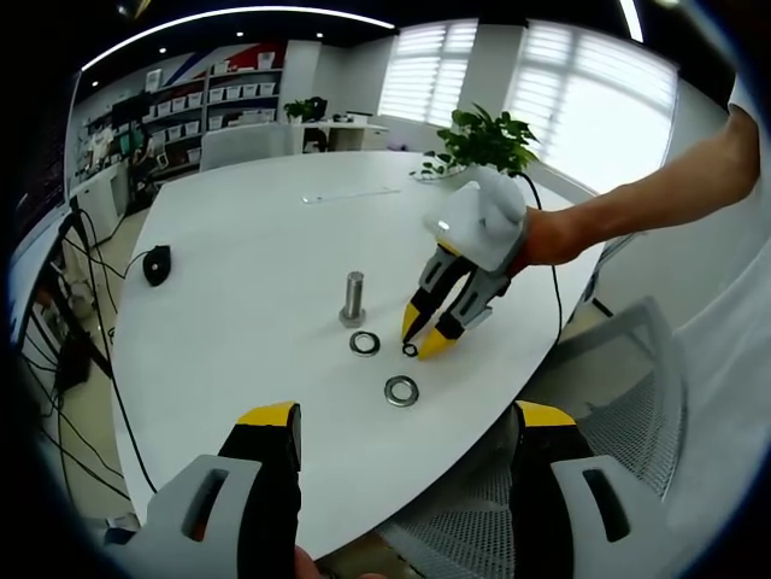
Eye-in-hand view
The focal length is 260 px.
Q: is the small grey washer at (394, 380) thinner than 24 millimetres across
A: No.
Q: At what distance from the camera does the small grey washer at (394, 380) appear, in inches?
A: 10.3 inches, roughly.
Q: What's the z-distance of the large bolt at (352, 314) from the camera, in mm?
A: Maybe 302 millimetres.
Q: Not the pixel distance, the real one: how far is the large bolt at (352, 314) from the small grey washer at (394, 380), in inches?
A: Roughly 3.7 inches in a straight line.
